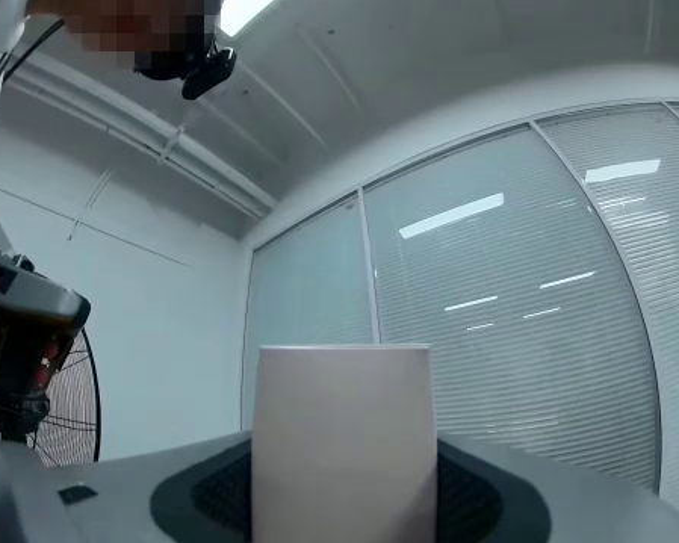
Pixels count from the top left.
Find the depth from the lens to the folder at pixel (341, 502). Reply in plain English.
Close to 0.06 m.

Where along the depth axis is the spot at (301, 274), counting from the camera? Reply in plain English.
Roughly 1.52 m.

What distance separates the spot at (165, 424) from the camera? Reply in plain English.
I'd estimate 1.06 m.

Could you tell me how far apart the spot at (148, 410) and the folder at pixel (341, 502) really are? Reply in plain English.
Around 1.74 m.

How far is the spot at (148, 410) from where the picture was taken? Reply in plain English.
I'd say 1.03 m.

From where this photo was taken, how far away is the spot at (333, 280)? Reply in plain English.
Around 1.34 m.

